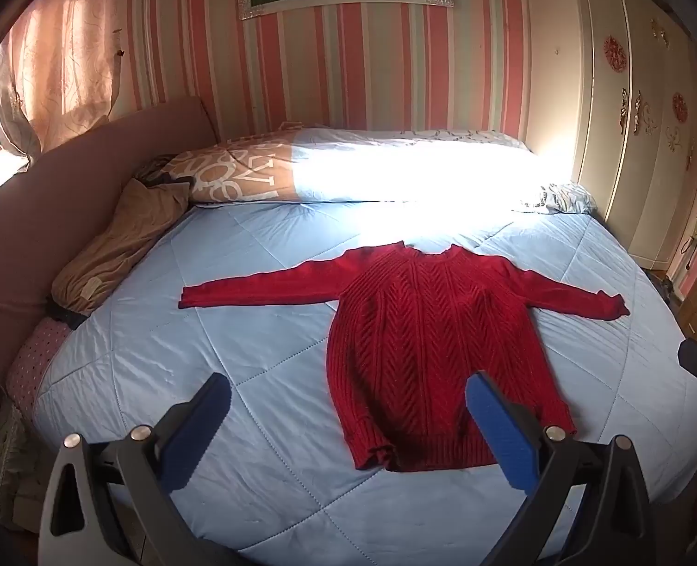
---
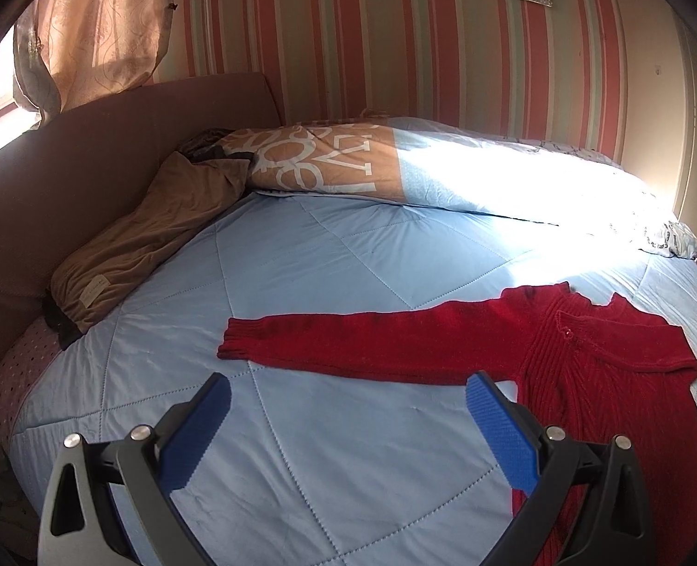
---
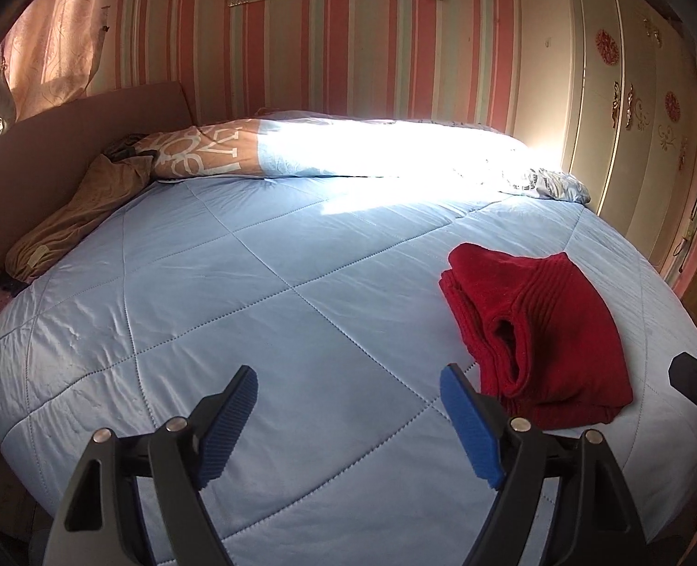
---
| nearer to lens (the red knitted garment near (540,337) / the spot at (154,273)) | red knitted garment near (540,337) |
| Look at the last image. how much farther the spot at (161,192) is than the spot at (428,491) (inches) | 24.9 |
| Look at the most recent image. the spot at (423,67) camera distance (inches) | 52.1 |
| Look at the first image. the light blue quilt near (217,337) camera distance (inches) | 20.2 |
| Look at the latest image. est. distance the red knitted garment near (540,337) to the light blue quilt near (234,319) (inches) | 14.1 |
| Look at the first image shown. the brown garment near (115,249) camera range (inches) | 28.8 |
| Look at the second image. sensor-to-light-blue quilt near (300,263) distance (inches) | 20.9 |
